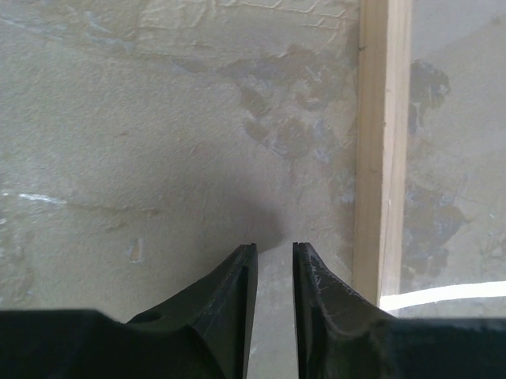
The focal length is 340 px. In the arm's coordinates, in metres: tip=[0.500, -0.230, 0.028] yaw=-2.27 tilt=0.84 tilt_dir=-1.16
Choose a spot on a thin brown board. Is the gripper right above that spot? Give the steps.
Thin brown board: at (385, 28)
Going straight down, the gripper lands at: (267, 244)
Offset right in the picture ≈ 0.054 m
Offset up in the picture ≈ 0.102 m
Picture right, in the arm's axes = (cos(yaw), sin(yaw)) = (cos(-2.27), sin(-2.27)) = (-0.644, -0.765)
Picture up, in the arm's axes = (-sin(yaw), cos(yaw)) = (0.765, -0.644)
Move = offset right · picture right + offset up · picture up = 0.054 · (-0.644, -0.765) + 0.102 · (0.765, -0.644) = (0.043, -0.107) m
New position = tip + move = (0.500, -0.230) + (0.043, -0.107) = (0.543, -0.337) m
Distance to move = √(0.043² + (-0.107)²) = 0.115 m
Lined up (within 0.02 m)? 0.115 ≥ 0.02, so no
